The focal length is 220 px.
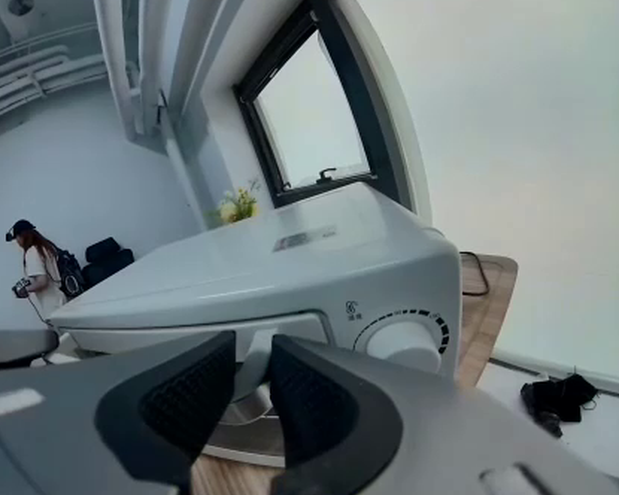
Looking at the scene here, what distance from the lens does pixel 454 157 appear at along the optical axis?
28.31 inches

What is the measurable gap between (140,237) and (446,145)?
7.859 feet

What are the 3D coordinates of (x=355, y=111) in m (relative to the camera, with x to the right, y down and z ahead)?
(0.198, -0.515, 0.789)

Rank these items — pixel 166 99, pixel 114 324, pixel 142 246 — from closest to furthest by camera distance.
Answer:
pixel 114 324 → pixel 166 99 → pixel 142 246

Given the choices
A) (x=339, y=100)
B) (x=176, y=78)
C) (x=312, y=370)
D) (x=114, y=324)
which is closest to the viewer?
(x=312, y=370)

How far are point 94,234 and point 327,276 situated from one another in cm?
246.1

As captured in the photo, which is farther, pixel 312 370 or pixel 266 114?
pixel 266 114

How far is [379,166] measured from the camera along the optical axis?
84.7 cm

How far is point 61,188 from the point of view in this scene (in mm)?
1259

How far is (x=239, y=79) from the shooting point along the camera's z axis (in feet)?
3.941

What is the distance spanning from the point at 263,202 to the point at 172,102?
1212 millimetres

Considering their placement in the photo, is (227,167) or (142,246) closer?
(227,167)

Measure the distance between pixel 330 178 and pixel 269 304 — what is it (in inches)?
45.29

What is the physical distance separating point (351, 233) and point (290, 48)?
1184 millimetres

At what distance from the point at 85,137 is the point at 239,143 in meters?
1.685

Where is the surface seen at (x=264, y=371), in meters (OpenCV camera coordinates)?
(-0.020, 0.064, 0.108)

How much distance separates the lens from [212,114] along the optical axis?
121.1cm

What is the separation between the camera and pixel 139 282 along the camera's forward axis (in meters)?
0.183

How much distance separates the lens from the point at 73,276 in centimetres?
137.0

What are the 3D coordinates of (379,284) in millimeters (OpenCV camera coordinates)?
(34, 18, 111)

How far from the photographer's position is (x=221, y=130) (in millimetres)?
1264

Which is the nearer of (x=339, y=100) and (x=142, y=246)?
(x=339, y=100)

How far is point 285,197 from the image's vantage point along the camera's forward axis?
1.471 meters
